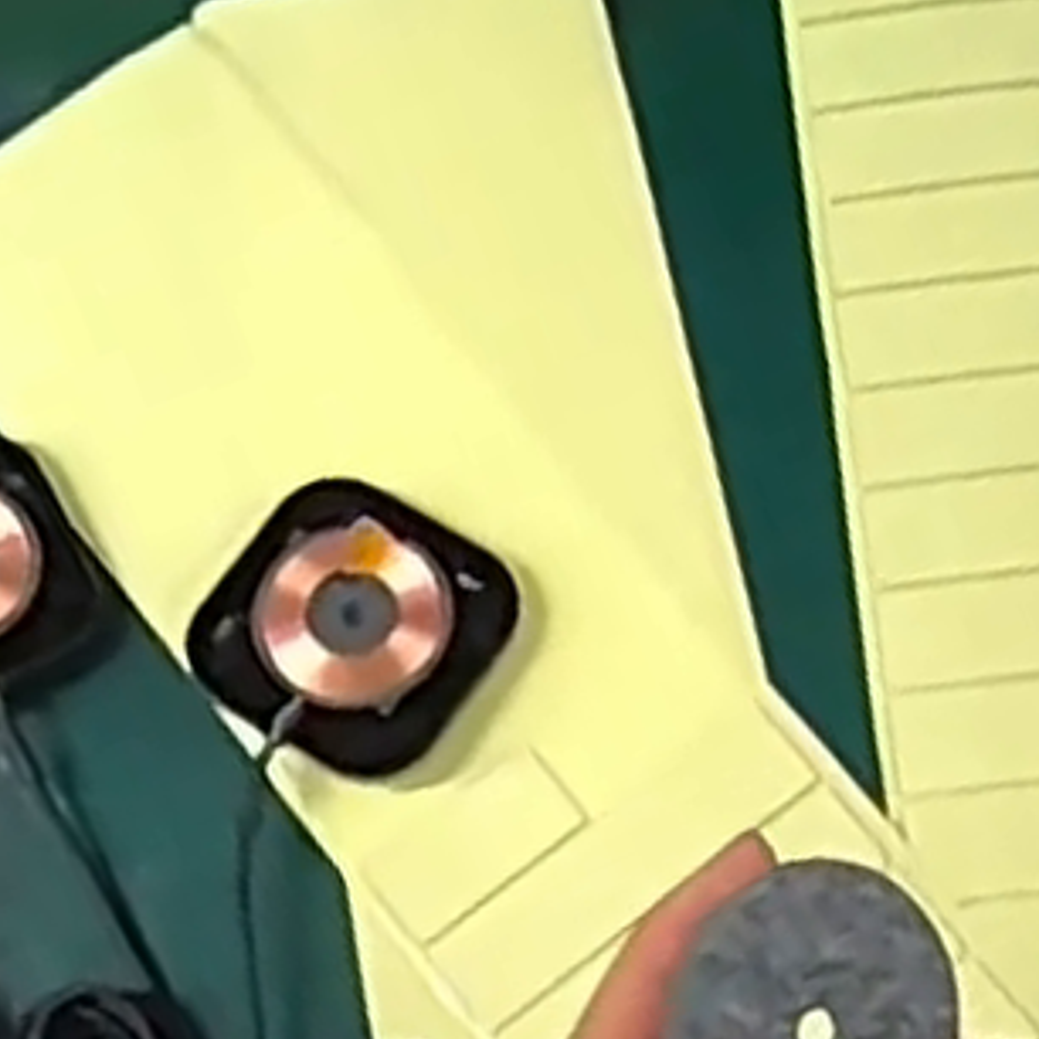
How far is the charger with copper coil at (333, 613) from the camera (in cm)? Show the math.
Endpoints: (445, 525), (264, 761)
Actual span ≈ 6.5 cm
Span in the image = sqrt((445 - 264)^2 + (761 - 525)^2) = 297 px
Focal length ≈ 2140 px
Depth = focal length * actual span / span in the image = 2140 * 6.5 / 297 = 46.8 cm
